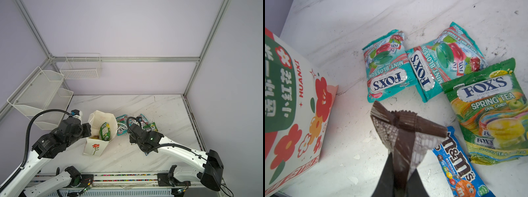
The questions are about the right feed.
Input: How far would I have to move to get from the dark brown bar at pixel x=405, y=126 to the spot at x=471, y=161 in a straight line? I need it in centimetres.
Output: 19.9 cm.
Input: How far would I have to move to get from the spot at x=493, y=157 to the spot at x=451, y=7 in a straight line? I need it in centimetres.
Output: 34.5 cm.
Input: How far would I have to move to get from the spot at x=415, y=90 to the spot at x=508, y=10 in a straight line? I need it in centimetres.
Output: 28.1 cm.
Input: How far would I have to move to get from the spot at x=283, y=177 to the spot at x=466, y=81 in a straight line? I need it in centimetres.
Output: 33.5 cm.
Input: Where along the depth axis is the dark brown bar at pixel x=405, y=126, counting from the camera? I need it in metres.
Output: 0.079 m.
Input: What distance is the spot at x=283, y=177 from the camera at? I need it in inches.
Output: 6.2 in.
